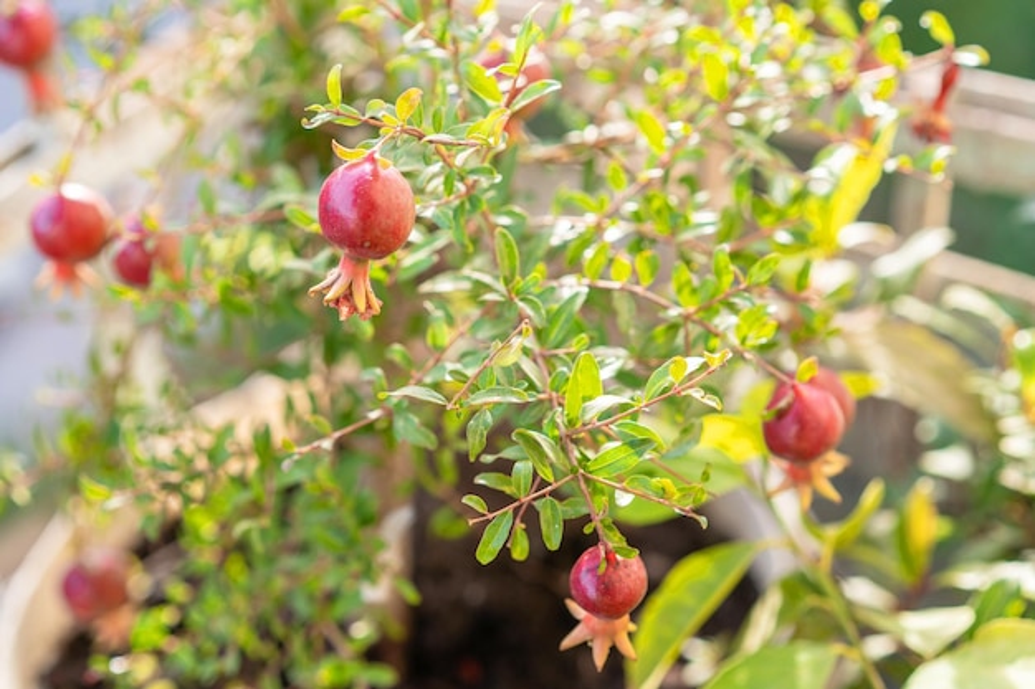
Query: Whats the length of the ripe pomegranate at (x=362, y=228)
A) 0.373 m
B) 0.196 m
C) 0.103 m
D) 0.054 m
Result: D
Query: The pomegranate calyx at (x=599, y=635), length end to end?
Result: 0.029 m
Query: What's the camera's distance to the ripe pomegranate at (x=362, y=228)?
A) 2.508 m
B) 0.276 m
C) 0.575 m
D) 1.201 m
Result: C
